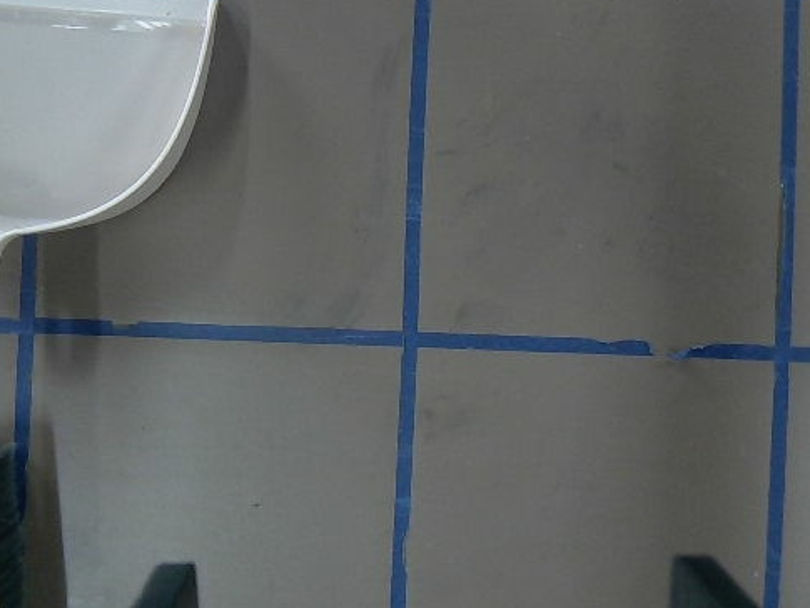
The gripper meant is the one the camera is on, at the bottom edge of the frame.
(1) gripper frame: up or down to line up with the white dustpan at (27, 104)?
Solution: up
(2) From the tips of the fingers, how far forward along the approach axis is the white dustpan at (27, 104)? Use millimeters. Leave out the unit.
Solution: 342
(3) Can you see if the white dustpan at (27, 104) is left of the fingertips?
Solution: yes
